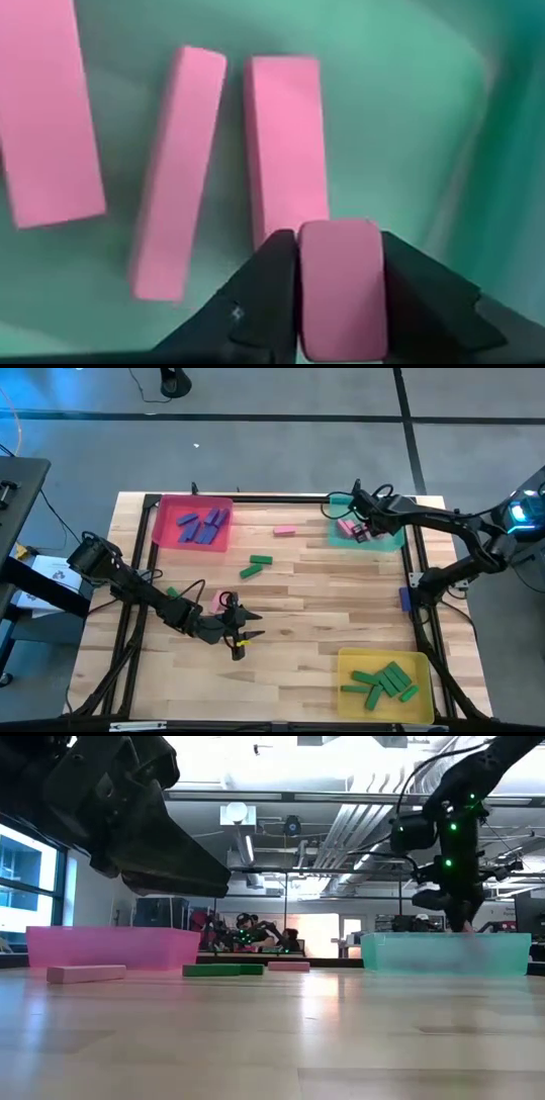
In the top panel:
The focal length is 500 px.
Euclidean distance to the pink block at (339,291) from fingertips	2.0cm
